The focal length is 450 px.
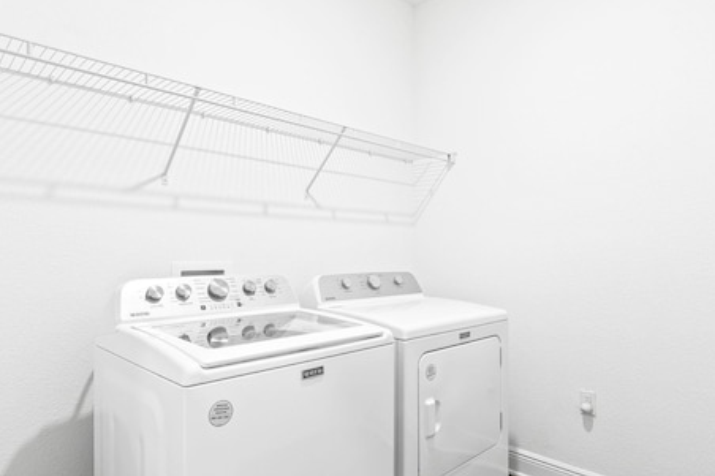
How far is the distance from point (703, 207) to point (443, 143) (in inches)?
53.3

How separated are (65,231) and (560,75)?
7.02 feet

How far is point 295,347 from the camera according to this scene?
1193 mm

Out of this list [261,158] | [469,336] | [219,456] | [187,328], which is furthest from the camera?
[261,158]

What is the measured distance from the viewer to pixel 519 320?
222 centimetres

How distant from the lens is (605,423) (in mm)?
1892

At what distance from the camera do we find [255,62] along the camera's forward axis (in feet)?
6.74

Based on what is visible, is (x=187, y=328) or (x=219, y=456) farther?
(x=187, y=328)

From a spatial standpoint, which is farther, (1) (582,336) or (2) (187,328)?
(1) (582,336)

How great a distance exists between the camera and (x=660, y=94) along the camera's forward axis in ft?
5.83

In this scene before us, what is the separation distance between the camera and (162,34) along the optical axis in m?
1.78

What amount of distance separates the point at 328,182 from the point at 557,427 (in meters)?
1.65

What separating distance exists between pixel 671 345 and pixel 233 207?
75.0 inches

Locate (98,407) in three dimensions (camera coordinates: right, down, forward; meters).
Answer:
(-0.79, 0.52, 1.42)

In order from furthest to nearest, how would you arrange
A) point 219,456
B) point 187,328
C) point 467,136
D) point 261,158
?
point 467,136, point 261,158, point 187,328, point 219,456

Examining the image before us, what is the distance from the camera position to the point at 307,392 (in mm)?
1196

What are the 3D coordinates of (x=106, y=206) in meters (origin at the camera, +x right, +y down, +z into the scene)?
(-0.86, -0.11, 1.63)

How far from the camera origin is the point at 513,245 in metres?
2.25

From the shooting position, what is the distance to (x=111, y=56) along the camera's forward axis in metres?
1.66

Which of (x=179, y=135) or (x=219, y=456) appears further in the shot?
(x=179, y=135)

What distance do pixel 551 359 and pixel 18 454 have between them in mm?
2085

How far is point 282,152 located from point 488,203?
1098 mm

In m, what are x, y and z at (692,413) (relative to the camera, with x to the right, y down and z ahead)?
(1.33, 0.70, 1.65)
